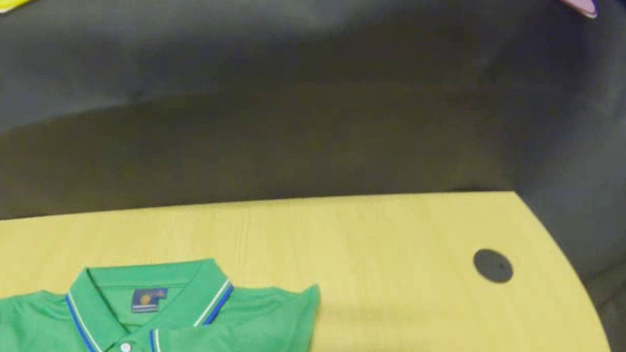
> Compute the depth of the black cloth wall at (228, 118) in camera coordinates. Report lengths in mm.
321 mm
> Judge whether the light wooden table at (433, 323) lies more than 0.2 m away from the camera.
yes
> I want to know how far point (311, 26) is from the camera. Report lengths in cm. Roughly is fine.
27 cm
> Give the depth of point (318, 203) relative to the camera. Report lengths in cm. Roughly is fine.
43 cm
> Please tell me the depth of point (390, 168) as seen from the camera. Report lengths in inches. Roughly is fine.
16 in
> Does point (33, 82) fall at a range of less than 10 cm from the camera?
no
